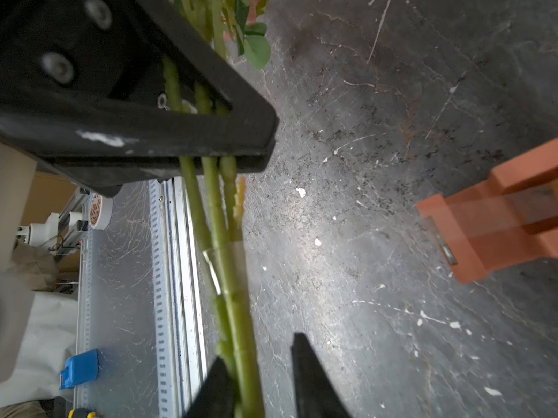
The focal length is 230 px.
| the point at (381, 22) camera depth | 22 centimetres |
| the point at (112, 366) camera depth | 47 centimetres |
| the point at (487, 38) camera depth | 17 centimetres |
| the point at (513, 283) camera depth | 15 centimetres |
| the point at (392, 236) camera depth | 19 centimetres |
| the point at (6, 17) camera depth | 6 centimetres |
